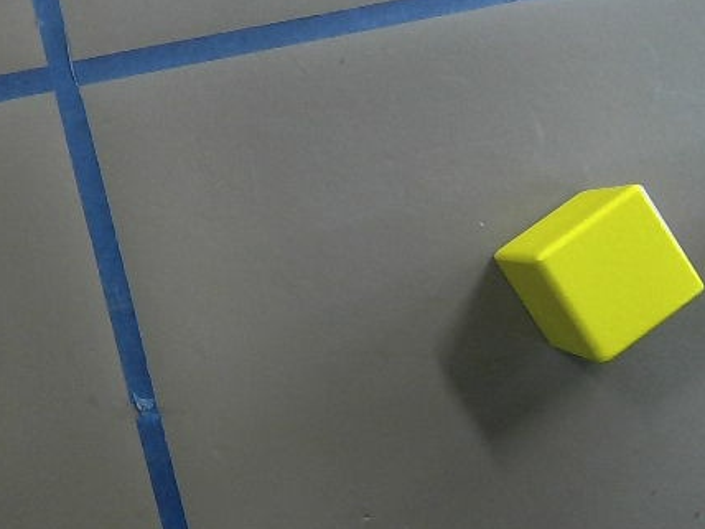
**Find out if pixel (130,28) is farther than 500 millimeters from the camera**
No.

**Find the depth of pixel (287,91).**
I'd estimate 309 millimeters.

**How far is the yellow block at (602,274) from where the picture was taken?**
It's about 281 millimeters away.

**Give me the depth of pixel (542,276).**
It's about 280 millimeters away.

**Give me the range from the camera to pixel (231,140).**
Its depth is about 306 millimeters.

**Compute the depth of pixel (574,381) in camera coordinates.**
Approximately 333 millimeters.

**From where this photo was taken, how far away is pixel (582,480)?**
Somewhere near 335 millimeters.

